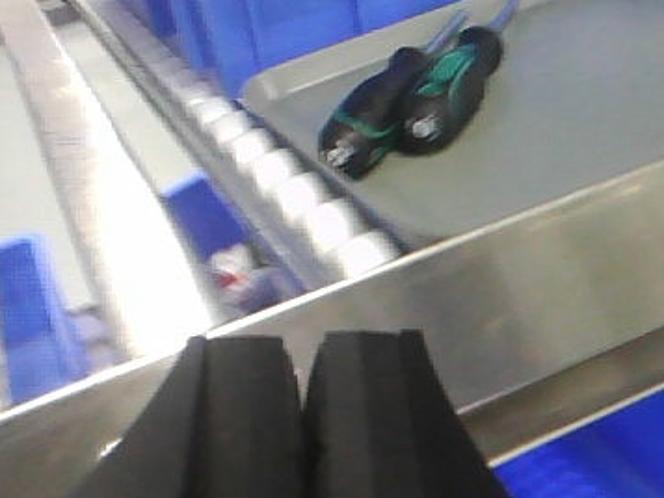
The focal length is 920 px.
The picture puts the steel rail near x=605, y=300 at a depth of 13 inches.
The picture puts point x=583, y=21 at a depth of 20 inches.
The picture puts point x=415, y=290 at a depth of 12 inches.
